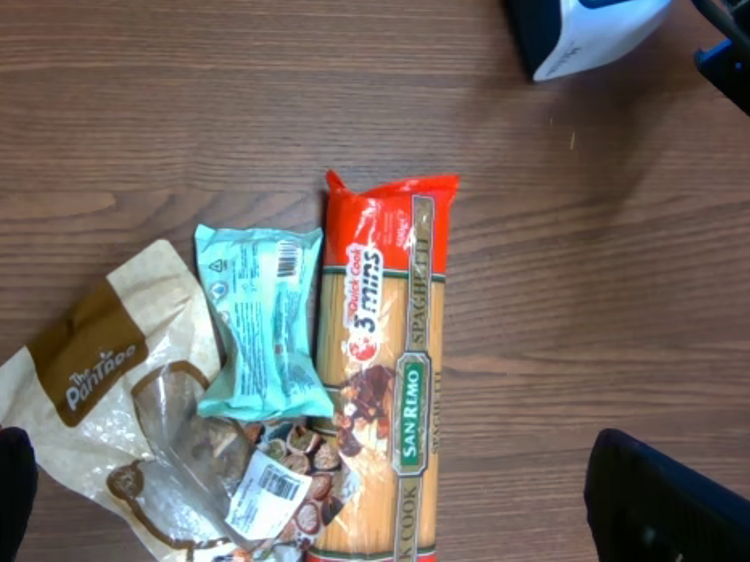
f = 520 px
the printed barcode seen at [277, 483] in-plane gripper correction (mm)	15 left, then 175 down
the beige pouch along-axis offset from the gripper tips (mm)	177
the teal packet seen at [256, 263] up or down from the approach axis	down
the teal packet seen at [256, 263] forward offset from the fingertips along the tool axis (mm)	235
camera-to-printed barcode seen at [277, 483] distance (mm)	309
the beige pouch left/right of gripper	left
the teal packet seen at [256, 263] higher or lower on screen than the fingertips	higher
